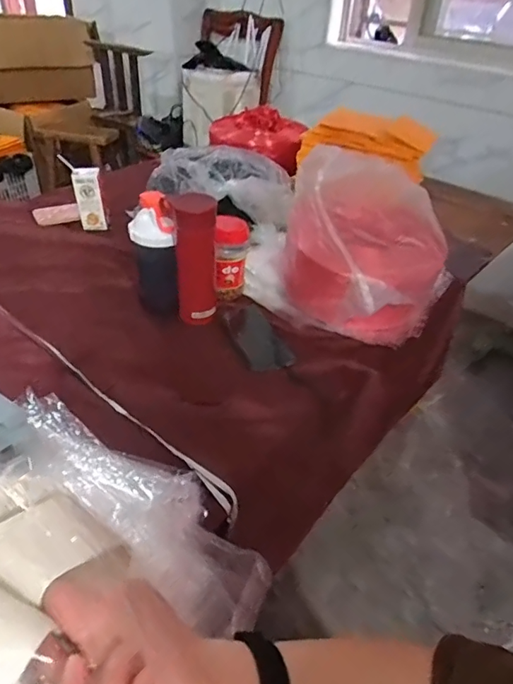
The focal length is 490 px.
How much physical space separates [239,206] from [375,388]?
55.2 cm

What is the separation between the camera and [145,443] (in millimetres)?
639

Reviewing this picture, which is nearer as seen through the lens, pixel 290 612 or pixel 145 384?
pixel 145 384

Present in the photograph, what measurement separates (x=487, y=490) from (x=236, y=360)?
1044 mm

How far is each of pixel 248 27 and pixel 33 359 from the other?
7.579ft

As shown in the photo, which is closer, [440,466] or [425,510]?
[425,510]

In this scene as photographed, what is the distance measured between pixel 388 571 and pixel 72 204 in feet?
4.125

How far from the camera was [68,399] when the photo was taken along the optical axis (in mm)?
712

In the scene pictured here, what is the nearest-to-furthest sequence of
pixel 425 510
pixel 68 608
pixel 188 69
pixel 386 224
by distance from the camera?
pixel 68 608, pixel 386 224, pixel 425 510, pixel 188 69

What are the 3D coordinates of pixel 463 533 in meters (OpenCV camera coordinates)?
(0.584, 0.540, 1.381)

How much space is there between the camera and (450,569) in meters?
1.298

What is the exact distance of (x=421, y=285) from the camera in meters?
0.913

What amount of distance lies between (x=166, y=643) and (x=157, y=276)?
655 millimetres

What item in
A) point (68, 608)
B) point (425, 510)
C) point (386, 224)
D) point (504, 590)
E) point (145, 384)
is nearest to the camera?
point (68, 608)

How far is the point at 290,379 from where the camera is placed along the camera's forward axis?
29.72 inches

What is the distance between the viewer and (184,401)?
0.713 m

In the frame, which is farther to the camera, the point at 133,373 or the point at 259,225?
the point at 259,225

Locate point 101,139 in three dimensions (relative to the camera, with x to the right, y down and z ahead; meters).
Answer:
(-0.792, -1.033, 2.505)

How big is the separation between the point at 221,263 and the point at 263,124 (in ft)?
2.691

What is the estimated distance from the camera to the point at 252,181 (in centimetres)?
110.6

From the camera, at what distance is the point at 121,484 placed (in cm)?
52.6

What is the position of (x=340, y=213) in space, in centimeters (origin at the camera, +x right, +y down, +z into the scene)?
(15.3, -23.6, 89.8)

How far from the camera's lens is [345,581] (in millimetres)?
1249
